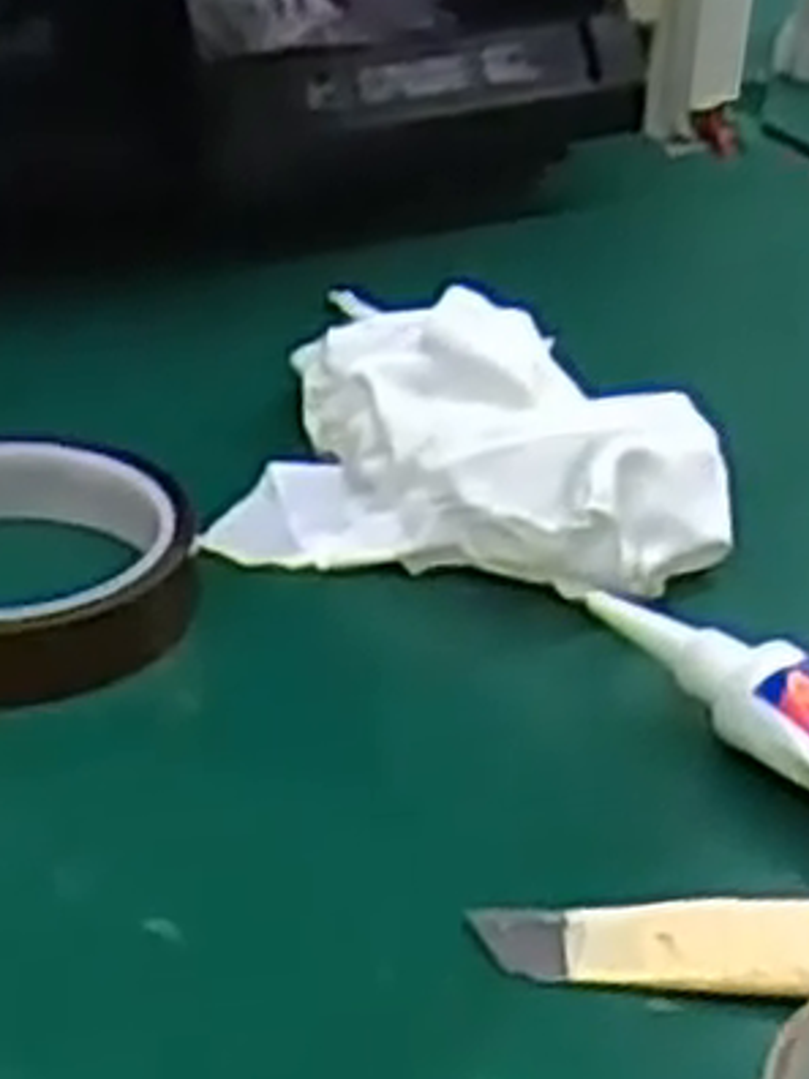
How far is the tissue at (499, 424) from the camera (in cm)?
50.9
